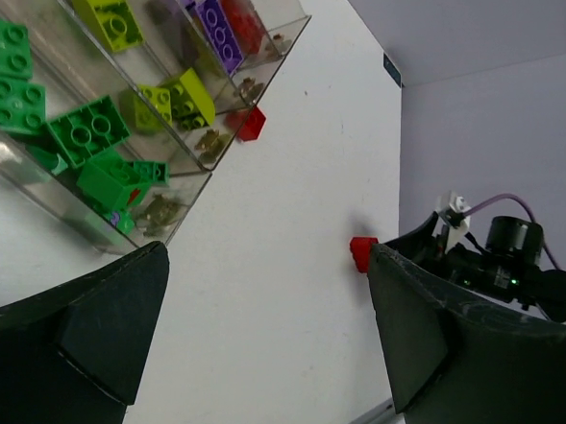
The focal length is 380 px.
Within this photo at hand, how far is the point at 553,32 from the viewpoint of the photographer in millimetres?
683

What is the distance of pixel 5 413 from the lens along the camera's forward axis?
6.6 centimetres

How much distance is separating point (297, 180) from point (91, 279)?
409mm

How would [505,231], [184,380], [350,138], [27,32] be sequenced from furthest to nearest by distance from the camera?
[350,138] > [505,231] > [184,380] > [27,32]

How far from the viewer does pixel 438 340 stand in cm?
8.3

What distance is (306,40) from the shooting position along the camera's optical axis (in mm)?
525

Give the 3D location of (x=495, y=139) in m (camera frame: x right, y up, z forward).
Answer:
(0.444, 0.152, 0.784)

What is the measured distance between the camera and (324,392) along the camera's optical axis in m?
0.545

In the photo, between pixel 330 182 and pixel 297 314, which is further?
pixel 330 182

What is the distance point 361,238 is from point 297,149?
207 mm

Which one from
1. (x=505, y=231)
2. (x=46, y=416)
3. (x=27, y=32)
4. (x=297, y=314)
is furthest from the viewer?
(x=505, y=231)

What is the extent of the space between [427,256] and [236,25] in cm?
38.6

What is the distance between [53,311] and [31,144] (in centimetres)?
20.0

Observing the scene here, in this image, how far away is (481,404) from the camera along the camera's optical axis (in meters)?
0.068

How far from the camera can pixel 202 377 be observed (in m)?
0.361

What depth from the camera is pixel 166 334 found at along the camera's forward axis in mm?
329

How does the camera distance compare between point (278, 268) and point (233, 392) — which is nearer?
point (233, 392)

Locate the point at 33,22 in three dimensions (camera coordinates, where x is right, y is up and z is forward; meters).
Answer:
(-0.158, 0.120, 0.234)

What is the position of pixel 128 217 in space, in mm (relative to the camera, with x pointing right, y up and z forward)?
(-111, -4, 269)

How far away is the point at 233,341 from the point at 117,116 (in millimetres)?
251

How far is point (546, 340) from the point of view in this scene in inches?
1.97

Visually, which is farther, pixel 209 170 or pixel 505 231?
pixel 505 231

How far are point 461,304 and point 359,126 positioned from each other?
0.613 m
